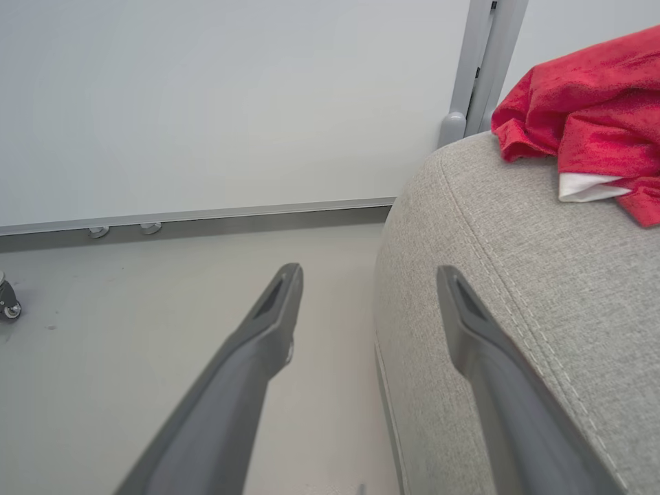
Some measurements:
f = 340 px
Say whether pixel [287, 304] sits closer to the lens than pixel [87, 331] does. Yes.
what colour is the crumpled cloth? the crumpled cloth is red, with a bit of white showing.
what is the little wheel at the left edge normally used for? it's a caster, normally used to let furniture or equipment roll across the floor.
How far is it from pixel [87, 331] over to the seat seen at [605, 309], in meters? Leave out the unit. 0.66
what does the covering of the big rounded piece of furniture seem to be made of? woven fabric
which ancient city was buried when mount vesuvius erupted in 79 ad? pompeii was buried by the eruption, along with nearby towns like herculaneum.
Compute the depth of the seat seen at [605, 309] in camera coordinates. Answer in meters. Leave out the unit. 0.14
